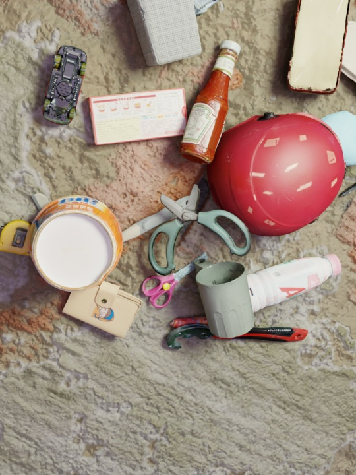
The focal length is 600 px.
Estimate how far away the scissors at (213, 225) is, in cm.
99.5
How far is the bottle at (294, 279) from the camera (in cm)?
109.1
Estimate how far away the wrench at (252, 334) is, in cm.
110.2
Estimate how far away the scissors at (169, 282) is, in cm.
106.1
